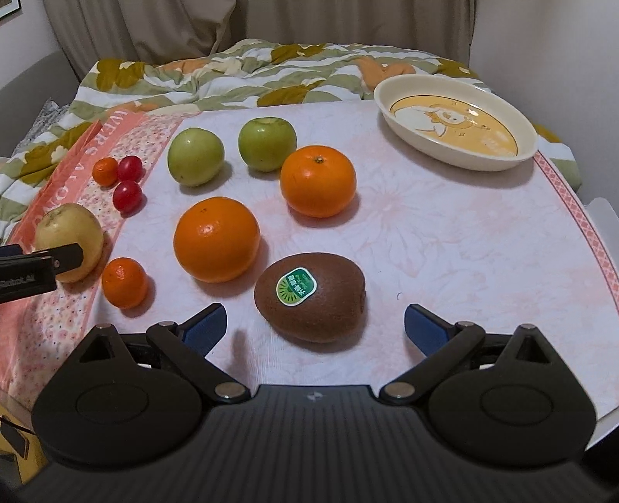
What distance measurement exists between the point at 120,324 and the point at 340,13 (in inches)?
56.67

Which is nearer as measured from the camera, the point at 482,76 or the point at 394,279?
the point at 394,279

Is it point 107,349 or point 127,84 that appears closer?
point 107,349

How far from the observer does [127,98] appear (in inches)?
30.56

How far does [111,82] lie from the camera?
0.78 metres

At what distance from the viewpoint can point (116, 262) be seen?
169 millimetres

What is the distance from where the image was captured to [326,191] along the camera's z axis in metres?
0.20

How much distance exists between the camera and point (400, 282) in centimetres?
18.3

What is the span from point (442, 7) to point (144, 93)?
1.36m

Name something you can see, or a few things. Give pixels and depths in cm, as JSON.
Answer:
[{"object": "cream dish", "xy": [457, 155], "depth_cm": 22.1}, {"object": "kiwi", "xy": [310, 298], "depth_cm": 13.9}, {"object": "small tangerine", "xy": [125, 283], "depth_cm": 16.4}, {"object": "cloth-covered table", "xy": [445, 240], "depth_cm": 20.1}]

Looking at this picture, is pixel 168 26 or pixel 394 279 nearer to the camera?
pixel 394 279

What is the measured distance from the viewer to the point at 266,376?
0.15m

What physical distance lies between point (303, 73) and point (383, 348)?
885mm

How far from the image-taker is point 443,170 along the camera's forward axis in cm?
25.1

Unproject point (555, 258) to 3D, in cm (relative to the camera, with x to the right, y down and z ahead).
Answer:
(20.7, 1.8, 18.0)

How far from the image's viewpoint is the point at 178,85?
2.712ft

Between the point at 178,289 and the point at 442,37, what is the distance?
5.148 ft

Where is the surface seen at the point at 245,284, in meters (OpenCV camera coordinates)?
(-0.045, 0.031, 0.190)
